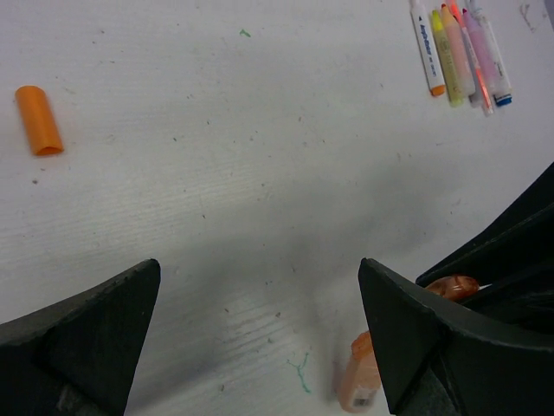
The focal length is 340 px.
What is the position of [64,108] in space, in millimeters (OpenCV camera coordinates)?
(-109, -51, 167)

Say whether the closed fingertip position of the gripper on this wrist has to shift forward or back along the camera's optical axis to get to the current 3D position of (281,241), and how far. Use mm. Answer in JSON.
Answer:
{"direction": "forward", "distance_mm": 67}

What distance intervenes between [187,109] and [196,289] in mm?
104

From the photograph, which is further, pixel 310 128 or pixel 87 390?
pixel 310 128

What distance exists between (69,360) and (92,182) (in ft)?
0.355

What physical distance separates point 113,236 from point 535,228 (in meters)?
0.184

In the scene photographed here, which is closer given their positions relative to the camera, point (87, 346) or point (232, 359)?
point (87, 346)

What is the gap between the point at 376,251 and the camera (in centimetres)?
25.4

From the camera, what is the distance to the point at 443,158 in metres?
0.320

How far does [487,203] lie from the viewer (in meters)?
0.345

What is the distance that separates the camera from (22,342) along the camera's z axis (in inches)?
2.66

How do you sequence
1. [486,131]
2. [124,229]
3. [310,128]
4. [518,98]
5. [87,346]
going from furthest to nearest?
[518,98], [486,131], [310,128], [124,229], [87,346]

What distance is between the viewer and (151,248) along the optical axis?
0.574 ft

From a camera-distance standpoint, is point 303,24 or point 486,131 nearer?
point 303,24

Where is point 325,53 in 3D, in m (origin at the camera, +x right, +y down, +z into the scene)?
(0.034, -0.125, 0.266)

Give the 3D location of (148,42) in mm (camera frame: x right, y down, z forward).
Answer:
(-78, -98, 195)

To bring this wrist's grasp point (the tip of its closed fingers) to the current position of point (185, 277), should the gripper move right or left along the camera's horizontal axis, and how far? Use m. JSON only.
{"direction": "left", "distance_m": 0.044}

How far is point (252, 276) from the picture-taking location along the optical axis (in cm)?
20.0

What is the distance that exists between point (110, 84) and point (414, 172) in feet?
0.785

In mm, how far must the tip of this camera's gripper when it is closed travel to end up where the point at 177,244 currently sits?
59

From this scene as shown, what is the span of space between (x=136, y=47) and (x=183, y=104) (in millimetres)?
40

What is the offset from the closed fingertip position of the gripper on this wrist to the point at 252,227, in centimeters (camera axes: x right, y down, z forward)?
(-1.0, -1.4, 5.8)

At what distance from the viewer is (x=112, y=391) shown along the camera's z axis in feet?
0.340

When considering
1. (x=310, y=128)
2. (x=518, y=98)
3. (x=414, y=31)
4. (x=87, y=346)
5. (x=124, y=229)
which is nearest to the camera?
(x=87, y=346)

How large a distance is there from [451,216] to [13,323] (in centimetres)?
31.9

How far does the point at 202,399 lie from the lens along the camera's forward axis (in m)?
0.174

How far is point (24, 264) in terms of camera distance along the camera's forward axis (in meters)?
0.147
